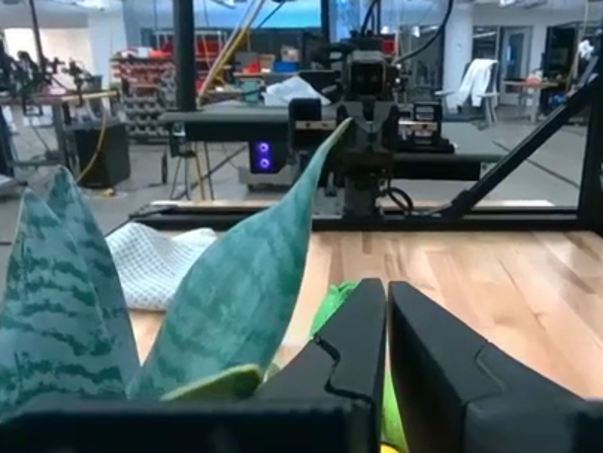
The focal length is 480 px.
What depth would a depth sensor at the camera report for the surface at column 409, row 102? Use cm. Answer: 59.6 centimeters
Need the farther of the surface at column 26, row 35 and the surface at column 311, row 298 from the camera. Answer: The surface at column 26, row 35
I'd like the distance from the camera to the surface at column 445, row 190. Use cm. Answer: 95.1 centimeters
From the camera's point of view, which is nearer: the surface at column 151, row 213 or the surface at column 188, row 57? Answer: The surface at column 151, row 213
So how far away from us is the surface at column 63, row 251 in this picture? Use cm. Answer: 15.3 centimeters
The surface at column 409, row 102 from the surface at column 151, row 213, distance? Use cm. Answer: 43.5 centimeters
